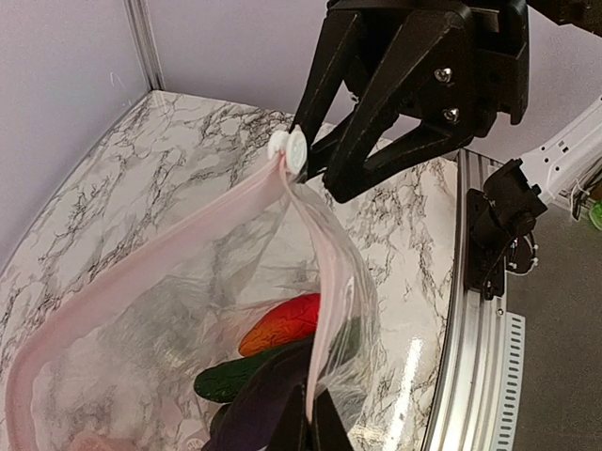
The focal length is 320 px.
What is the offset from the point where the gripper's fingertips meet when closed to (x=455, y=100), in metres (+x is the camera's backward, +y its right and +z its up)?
(-0.019, 0.060, 0.107)

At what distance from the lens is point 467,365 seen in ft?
1.18

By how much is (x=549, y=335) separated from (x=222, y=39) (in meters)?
0.80

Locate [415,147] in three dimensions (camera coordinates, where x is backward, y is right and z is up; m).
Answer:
(-0.122, 0.045, 0.035)

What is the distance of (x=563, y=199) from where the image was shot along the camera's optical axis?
535 mm

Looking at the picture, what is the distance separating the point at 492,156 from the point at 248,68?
54.1 cm

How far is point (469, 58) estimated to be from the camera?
0.318 feet

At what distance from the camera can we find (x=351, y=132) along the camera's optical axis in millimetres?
104

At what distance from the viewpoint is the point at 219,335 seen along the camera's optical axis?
371 millimetres

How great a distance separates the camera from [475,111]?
0.12m

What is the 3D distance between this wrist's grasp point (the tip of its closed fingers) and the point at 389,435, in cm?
30.3

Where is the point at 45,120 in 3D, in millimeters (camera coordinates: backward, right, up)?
(-419, -477, 203)

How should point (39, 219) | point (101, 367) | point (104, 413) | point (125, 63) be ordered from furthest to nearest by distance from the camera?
point (125, 63) > point (39, 219) > point (101, 367) > point (104, 413)

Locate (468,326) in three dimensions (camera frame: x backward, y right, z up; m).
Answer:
(-0.388, 0.225, -0.131)

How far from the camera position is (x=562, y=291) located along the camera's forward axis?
420mm

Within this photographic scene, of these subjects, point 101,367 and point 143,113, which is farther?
point 143,113

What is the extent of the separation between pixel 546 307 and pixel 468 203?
22.6cm

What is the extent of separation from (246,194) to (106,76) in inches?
25.84

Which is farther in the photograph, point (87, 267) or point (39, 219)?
point (39, 219)

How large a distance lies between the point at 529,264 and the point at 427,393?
0.29m

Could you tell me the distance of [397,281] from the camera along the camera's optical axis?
1.390 feet

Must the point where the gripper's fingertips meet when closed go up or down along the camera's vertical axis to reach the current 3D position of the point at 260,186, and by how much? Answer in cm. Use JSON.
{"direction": "up", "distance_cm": 6.9}

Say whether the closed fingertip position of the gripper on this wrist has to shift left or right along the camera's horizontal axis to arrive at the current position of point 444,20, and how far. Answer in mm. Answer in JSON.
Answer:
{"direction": "right", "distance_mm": 47}

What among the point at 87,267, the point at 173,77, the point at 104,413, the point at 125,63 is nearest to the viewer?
the point at 104,413

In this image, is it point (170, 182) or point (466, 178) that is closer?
point (170, 182)

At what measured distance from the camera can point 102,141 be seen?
1.812 ft

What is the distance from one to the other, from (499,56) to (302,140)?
0.281ft
